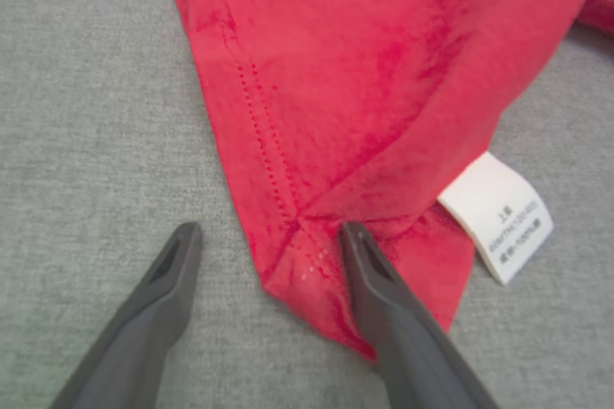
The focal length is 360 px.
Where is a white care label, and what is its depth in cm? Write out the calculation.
Position in the image: (492, 200)
Edge pixels: (458, 176), (534, 252)
Size in the image = √((534 - 458)² + (252 - 176)²) = 107 px
Physical size ≈ 3.2 cm
Distance = focal length × physical size / size in the image = 360 × 3.2 / 107 = 10.8 cm
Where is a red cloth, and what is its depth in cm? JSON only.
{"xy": [369, 52], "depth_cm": 13.3}
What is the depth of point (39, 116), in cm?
11.2
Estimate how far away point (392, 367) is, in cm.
7.2
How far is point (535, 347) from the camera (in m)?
0.098
